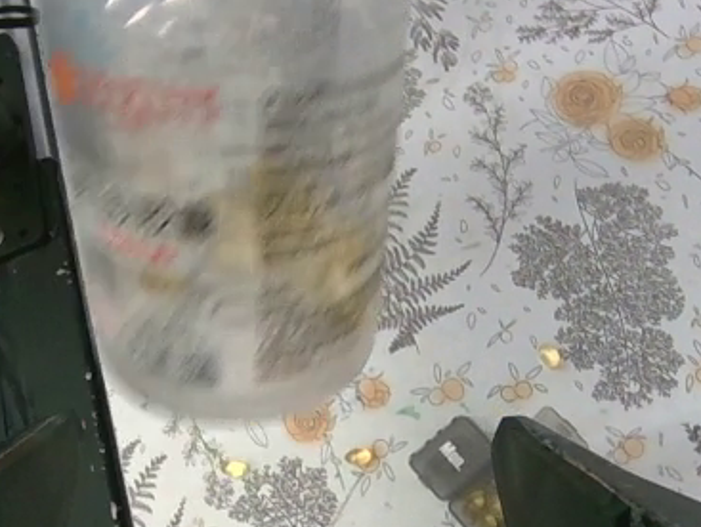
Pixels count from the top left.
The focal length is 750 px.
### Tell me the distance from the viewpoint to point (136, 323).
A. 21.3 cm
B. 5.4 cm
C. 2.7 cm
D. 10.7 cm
D.

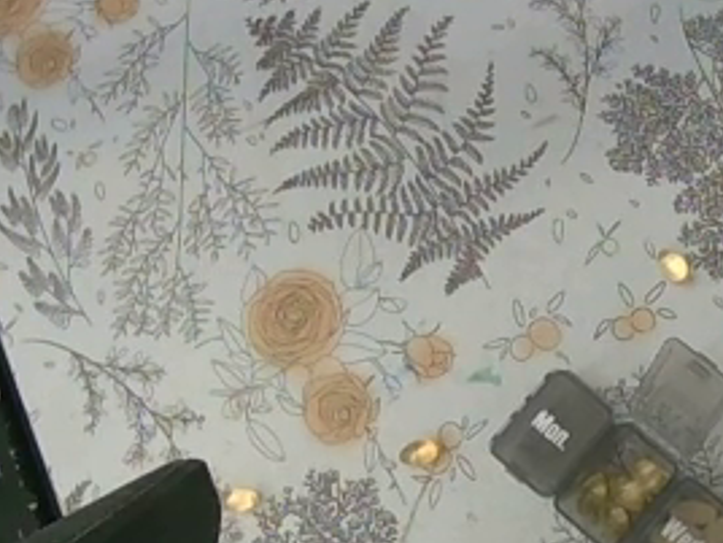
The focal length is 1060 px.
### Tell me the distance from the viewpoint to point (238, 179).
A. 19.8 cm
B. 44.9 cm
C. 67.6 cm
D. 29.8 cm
B.

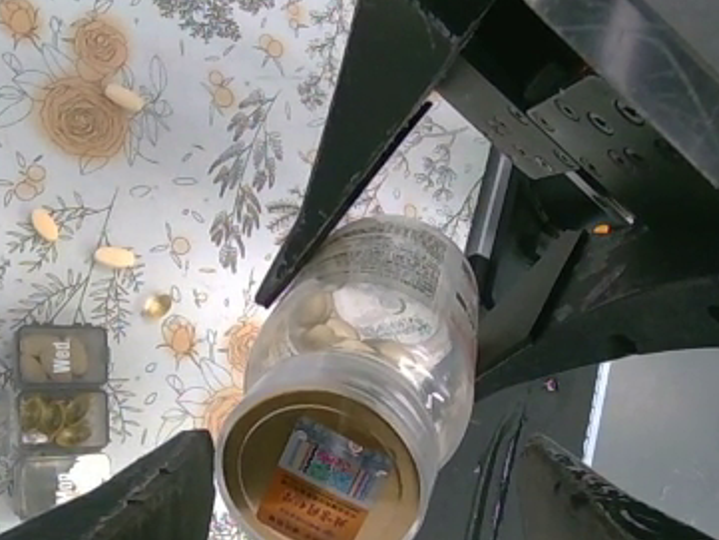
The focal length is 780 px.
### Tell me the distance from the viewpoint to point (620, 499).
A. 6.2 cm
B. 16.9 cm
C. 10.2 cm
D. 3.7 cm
C.

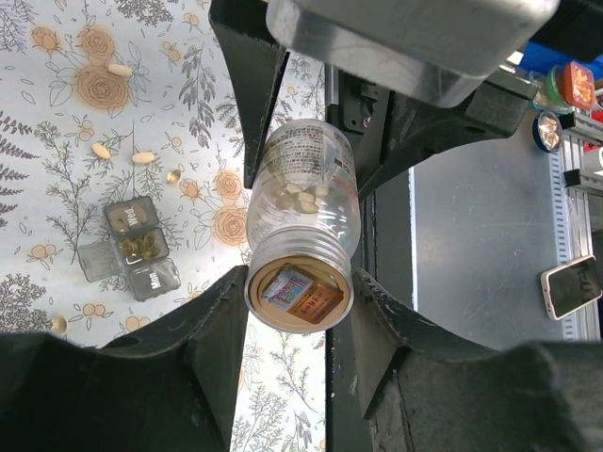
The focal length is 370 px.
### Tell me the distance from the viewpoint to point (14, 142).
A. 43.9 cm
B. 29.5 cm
B.

